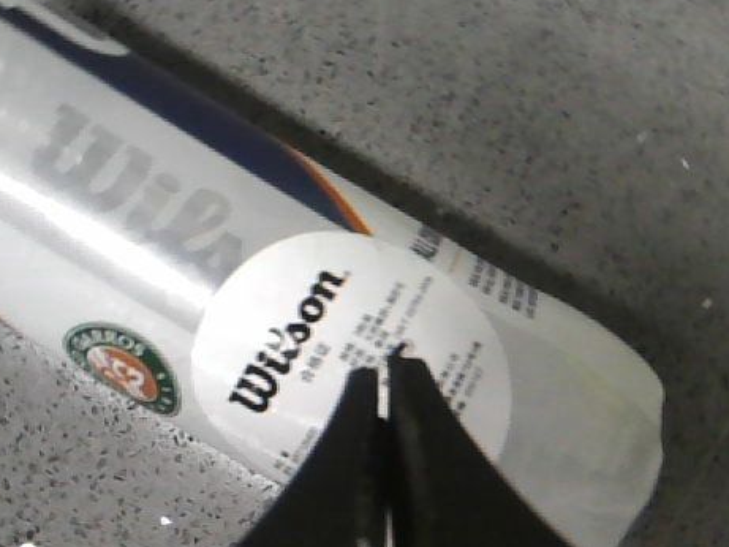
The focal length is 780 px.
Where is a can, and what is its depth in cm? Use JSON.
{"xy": [174, 252], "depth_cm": 16.7}
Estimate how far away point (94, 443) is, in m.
0.232
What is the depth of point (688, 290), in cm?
23.9
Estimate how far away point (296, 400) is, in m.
0.163
